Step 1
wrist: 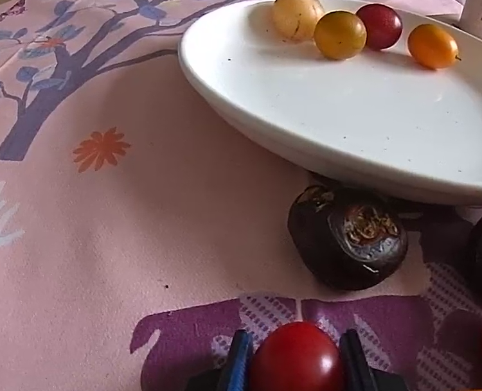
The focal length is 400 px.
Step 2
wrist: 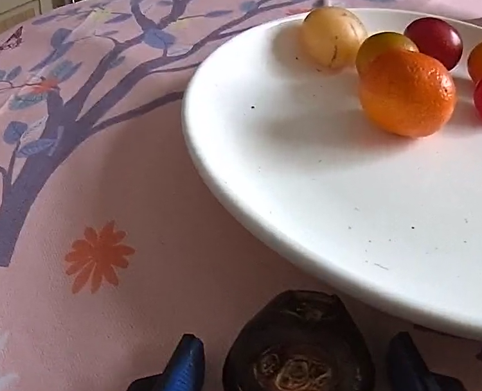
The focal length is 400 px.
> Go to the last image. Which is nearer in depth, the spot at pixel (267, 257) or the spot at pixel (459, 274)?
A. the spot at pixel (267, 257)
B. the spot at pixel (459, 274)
B.
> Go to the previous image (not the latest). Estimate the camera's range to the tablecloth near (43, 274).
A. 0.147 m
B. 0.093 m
A.
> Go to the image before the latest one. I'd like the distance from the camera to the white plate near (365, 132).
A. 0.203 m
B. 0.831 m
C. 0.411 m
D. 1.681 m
A.
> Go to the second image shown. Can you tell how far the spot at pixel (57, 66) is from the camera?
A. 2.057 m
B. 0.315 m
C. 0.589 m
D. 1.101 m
B.
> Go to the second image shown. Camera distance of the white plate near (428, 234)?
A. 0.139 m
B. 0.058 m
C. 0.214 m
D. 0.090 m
A.
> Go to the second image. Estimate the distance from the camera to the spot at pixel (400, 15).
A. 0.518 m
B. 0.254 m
B.
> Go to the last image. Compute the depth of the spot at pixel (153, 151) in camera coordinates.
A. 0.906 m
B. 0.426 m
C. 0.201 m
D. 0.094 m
C.
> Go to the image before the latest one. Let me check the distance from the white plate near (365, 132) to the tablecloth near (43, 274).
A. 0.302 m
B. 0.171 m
B.
